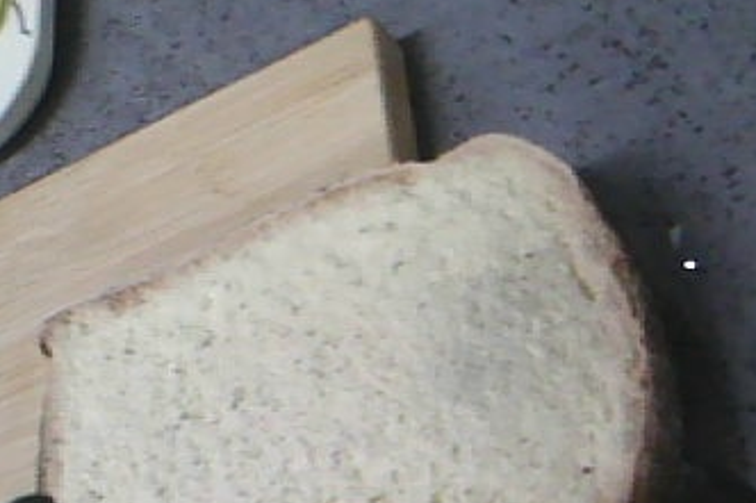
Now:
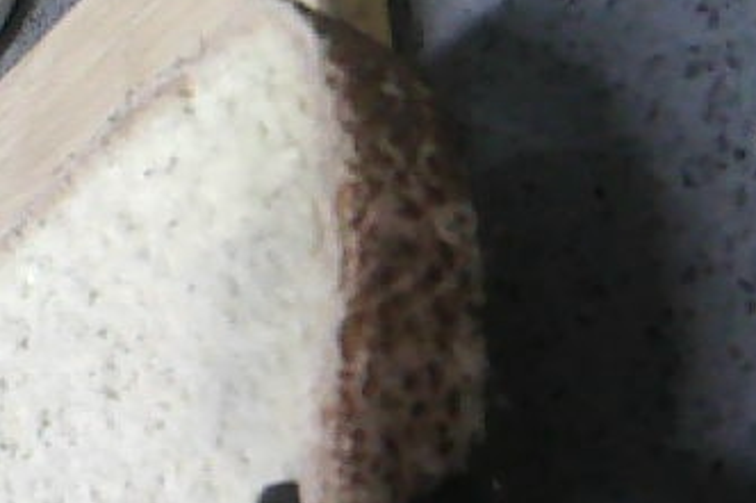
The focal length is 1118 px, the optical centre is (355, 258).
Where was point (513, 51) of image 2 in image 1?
hidden
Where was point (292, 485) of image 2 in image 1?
moved
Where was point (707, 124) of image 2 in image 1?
[655, 258]
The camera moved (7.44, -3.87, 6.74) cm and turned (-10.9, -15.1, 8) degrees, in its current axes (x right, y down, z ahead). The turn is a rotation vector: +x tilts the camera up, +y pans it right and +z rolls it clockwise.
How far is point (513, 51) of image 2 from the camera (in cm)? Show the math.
Match in image 1: hidden, so can't triangulate
Depth ≈ 16.4 cm
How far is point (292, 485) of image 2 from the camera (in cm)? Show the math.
Match in image 1: it moved, so can't triangulate
Depth ≈ 11.1 cm
